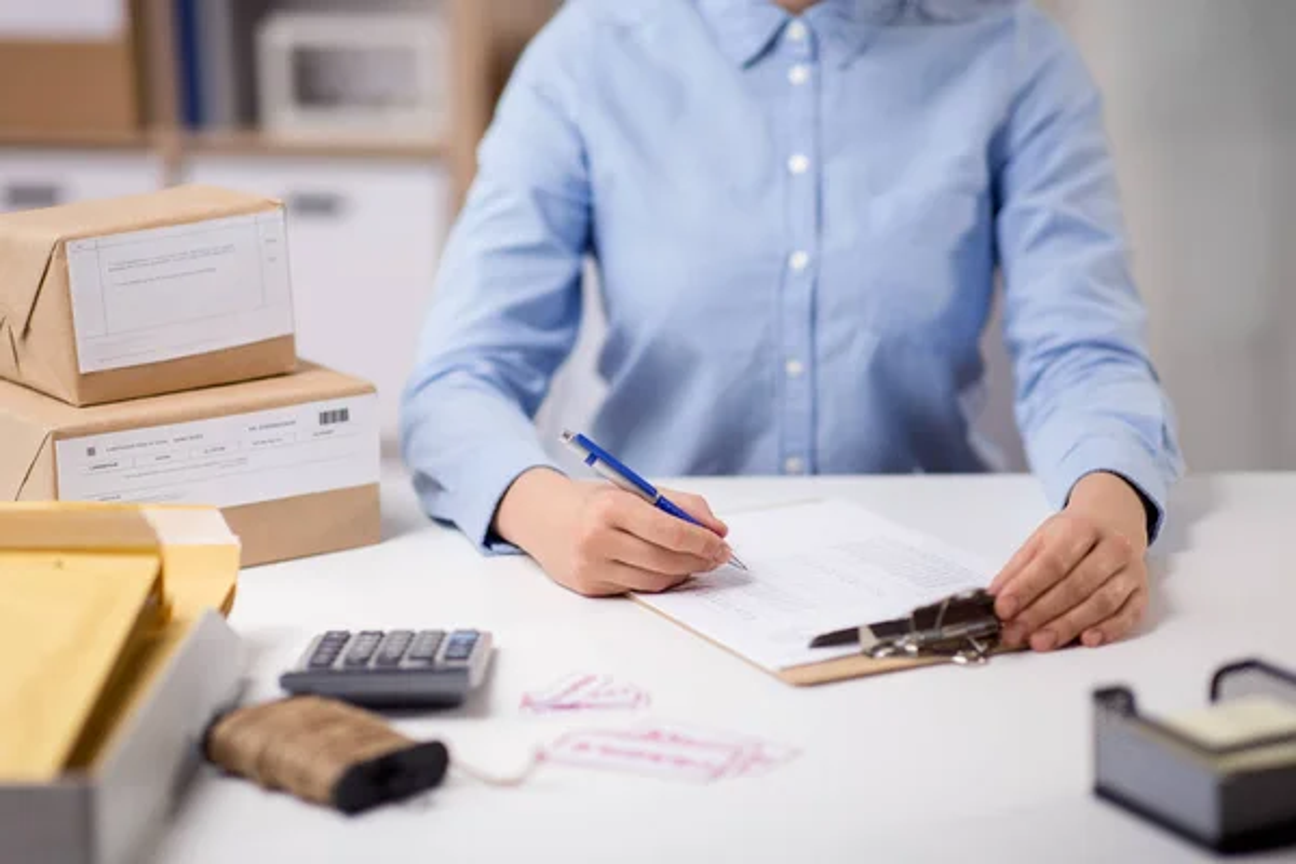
[request] Estimate the distance between the camera and the clipboard.
[reply] ~1.61 m
[request] Which is farther out, the spot at column 757, row 91 or the spot at column 1016, row 590?
[reply] The spot at column 757, row 91
[request] Calculate the distance from the blue ballpoint pen near column 629, row 480 to the clipboard near column 897, row 642.
[reply] ~0.23 m
[request] The black calculator is it farther from camera than the spot at column 1046, row 199?
[reply] No
[request] What's the camera's distance to the blue ballpoint pen?
[reply] ~1.75 m
[request] What depth would a depth sensor at the camera report for the spot at column 230, row 478?
[reply] ~1.80 m
